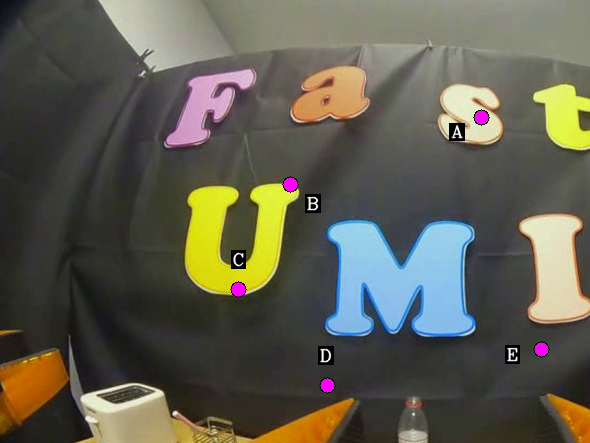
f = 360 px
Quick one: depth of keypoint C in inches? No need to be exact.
34in
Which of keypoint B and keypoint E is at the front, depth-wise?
Keypoint E
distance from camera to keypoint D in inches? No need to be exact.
29in
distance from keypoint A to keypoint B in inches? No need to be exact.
22in
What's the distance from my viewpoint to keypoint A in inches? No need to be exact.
33in
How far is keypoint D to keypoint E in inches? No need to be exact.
20in
